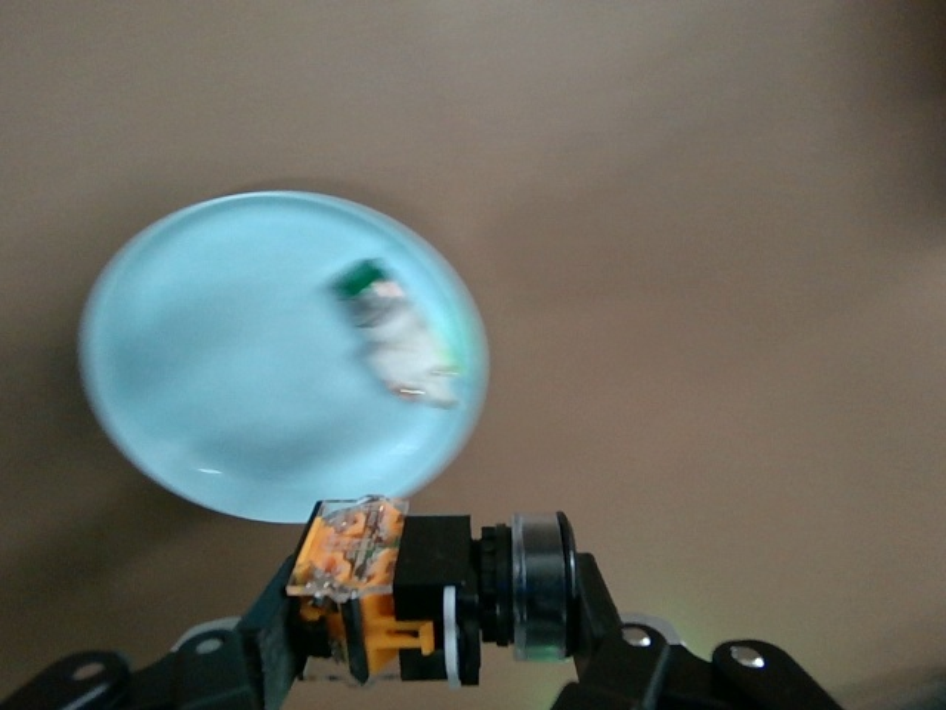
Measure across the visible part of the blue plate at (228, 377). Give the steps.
True span ≈ 19.3 cm
Opposite edges: (92, 402), (473, 305)
Span in the image = √((473 − 92)² + (402 − 305)²) = 393 px
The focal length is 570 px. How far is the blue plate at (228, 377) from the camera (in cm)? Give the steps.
Distance from the camera = focal length × true span / span in the image = 570 × 19.3 / 393 = 28.0 cm
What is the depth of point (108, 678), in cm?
10.0
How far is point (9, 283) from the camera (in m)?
0.26
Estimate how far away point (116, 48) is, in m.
0.22
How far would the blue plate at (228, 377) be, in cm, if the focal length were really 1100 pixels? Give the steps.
Distance from the camera = focal length × true span / span in the image = 1100 × 19.3 / 393 = 54.0 cm
